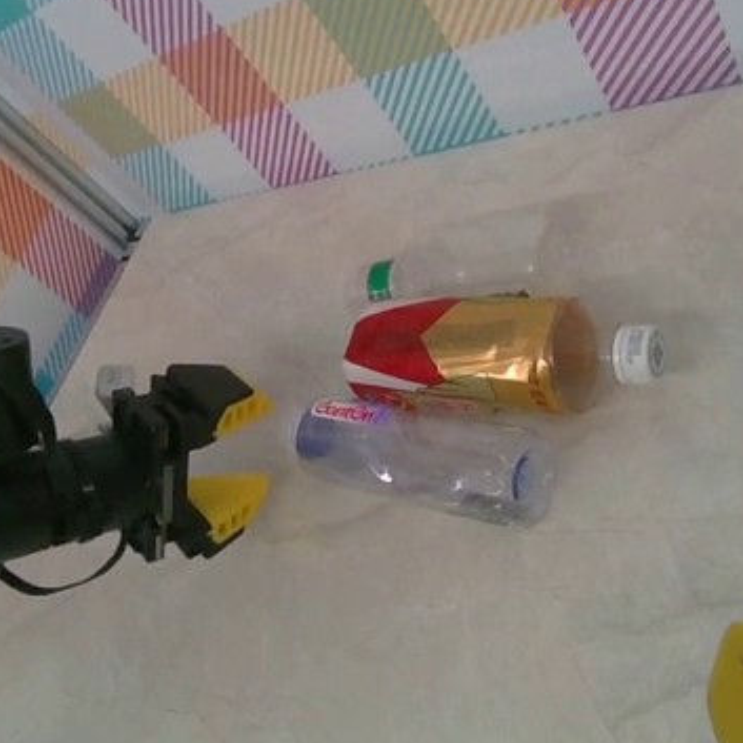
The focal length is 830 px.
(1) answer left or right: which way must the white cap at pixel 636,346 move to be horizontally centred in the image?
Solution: left
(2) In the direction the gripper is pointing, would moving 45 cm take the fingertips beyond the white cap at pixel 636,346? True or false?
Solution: true
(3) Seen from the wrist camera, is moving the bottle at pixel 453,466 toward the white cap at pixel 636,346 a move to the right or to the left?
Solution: right
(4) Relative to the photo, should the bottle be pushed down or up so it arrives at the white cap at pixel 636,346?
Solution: up
